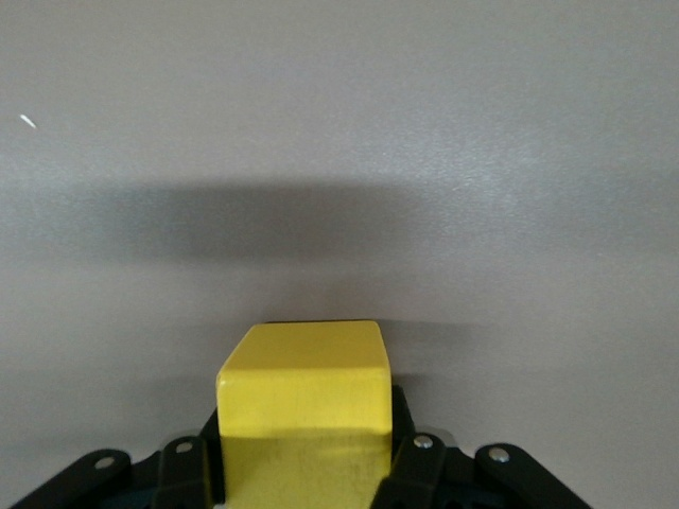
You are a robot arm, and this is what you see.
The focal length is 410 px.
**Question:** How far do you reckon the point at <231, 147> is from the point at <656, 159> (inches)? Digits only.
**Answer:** 6.2

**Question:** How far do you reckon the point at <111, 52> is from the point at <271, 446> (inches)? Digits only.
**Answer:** 5.9

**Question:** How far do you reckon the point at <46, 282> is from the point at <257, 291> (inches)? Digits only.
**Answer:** 3.3

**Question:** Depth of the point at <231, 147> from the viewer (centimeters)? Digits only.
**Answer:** 15.3

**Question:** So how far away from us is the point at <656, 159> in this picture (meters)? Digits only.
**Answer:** 0.149

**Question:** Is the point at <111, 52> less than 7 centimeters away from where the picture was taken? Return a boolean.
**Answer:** false

